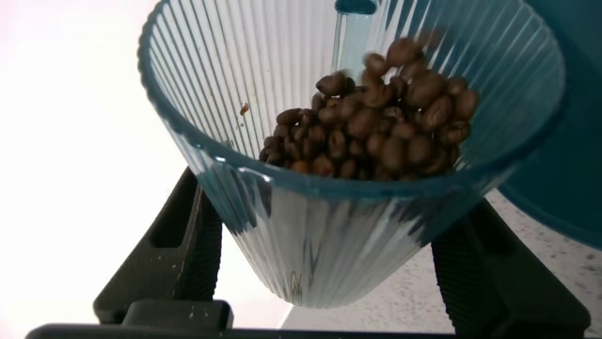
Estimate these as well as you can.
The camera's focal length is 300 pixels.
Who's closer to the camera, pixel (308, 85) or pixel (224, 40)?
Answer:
pixel (224, 40)
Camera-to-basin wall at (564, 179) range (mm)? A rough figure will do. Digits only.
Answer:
117
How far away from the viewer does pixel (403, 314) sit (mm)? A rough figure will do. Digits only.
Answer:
312
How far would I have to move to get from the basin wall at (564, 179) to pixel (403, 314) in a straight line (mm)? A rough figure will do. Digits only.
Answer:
244
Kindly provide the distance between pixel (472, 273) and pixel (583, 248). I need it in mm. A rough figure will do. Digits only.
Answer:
134
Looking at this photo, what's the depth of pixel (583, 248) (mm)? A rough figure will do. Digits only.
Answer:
162
